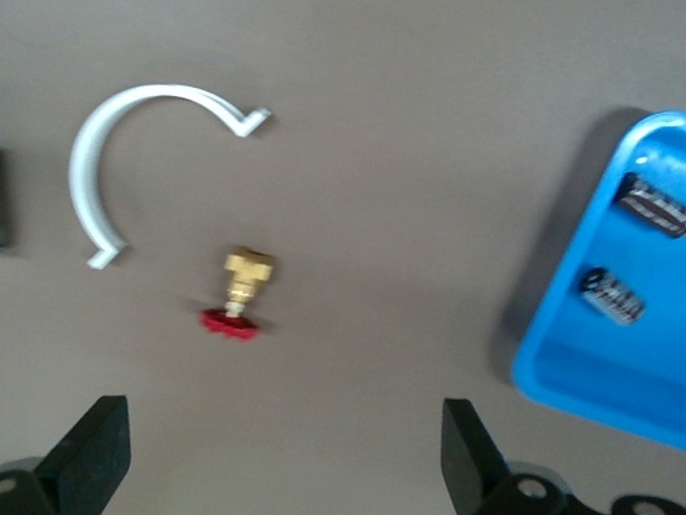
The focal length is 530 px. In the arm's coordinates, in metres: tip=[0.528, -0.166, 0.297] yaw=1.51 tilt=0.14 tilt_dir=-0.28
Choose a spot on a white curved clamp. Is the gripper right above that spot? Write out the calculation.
White curved clamp: pixel (89, 140)
Going straight down, the gripper lands at: (317, 219)
Error right in the image ≈ -0.184 m
Error up in the image ≈ 0.072 m
Image right, in the arm's axes = (cos(yaw), sin(yaw)) = (cos(1.51), sin(1.51)) = (0.061, 0.998)
Image up, in the arm's axes = (-sin(yaw), cos(yaw)) = (-0.998, 0.061)
Move = error right × image right + error up × image up = -0.184 × (0.061, 0.998) + 0.072 × (-0.998, 0.061) = (-0.083, -0.179) m
Goal = tip + move = (0.528, -0.166) + (-0.083, -0.179) = (0.445, -0.345) m
Distance to move = √((-0.083)² + (-0.179)²) = 0.197 m
Lined up (within 0.02 m)? 0.197 ≥ 0.02, so no
